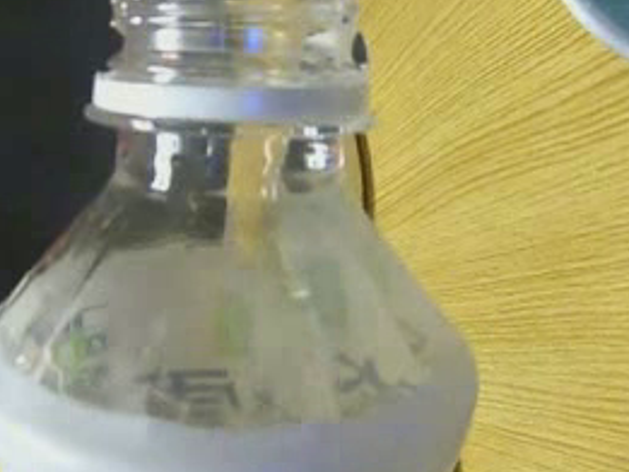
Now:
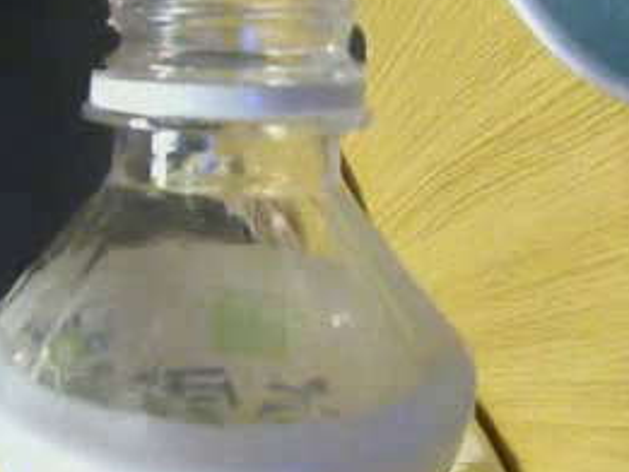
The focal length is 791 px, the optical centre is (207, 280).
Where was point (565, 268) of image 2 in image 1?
[546, 267]
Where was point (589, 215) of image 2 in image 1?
[583, 217]
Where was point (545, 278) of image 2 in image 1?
[525, 273]
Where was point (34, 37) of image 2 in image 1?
out of view
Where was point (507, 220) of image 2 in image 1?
[502, 208]
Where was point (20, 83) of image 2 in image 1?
out of view
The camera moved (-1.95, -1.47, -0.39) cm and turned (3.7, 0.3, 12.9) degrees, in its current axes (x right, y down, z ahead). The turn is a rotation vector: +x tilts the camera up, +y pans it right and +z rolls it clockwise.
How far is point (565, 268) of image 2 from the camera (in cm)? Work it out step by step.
Same point in image 1: (546, 267)
Lens distortion: too large to triangulate
Depth ≈ 39.1 cm
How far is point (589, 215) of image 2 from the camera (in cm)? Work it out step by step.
Same point in image 1: (583, 217)
Lens distortion: too large to triangulate
Depth ≈ 36.0 cm
